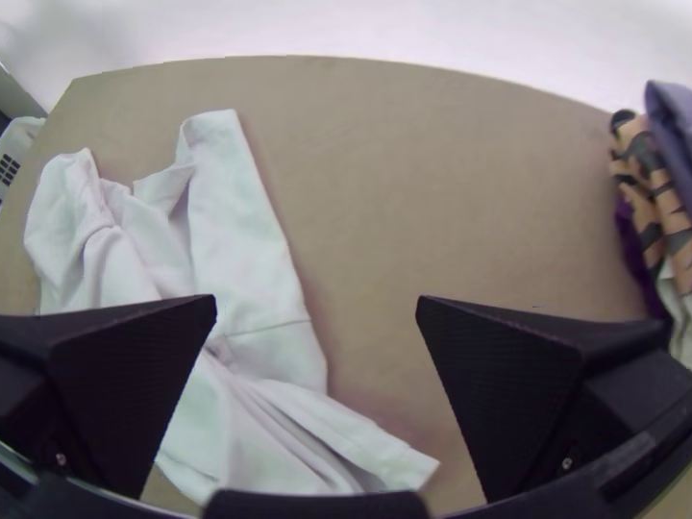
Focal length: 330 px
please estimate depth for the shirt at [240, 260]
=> approximately 24.0 cm
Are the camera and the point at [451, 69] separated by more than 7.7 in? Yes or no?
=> yes
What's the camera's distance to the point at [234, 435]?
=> approximately 16.9 cm
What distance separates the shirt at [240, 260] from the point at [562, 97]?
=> approximately 34.6 cm
